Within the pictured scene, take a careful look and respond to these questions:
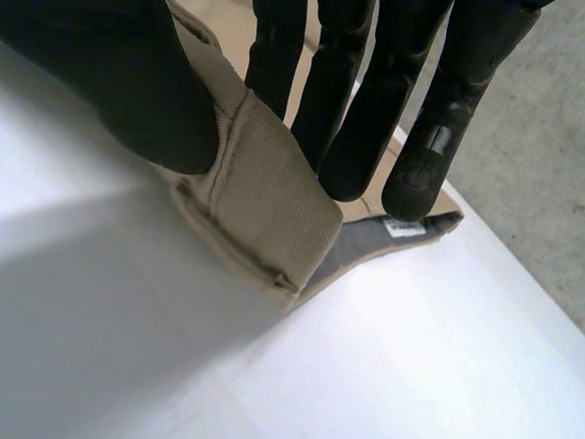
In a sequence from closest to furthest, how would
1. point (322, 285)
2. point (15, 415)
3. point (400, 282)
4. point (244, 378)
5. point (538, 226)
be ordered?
point (15, 415), point (244, 378), point (322, 285), point (400, 282), point (538, 226)

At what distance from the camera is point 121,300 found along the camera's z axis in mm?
146

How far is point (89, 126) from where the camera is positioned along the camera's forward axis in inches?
7.46

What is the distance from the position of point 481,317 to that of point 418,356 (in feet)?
0.455

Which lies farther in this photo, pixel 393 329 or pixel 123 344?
pixel 393 329

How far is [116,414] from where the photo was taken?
124 mm

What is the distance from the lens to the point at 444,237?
0.426 m

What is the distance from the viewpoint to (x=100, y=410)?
0.121 m

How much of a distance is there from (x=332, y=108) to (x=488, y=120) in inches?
20.22

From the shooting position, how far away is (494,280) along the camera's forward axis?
0.450m

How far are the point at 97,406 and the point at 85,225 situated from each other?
0.068 metres

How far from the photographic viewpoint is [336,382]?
0.191 m

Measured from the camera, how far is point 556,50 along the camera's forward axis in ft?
1.662

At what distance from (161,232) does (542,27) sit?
567mm

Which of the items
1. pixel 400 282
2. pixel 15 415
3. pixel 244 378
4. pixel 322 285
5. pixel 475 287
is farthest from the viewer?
pixel 475 287

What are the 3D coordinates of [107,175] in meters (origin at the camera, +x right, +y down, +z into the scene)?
(-0.084, -0.020, 0.178)

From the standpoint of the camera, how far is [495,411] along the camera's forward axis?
272 mm

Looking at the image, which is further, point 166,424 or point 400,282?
point 400,282

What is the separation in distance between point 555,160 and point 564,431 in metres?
0.360

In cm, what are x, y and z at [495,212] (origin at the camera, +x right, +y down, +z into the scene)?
(30.4, -1.0, 59.3)

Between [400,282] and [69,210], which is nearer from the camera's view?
[69,210]

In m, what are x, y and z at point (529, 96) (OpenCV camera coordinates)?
(0.323, -0.167, 0.534)
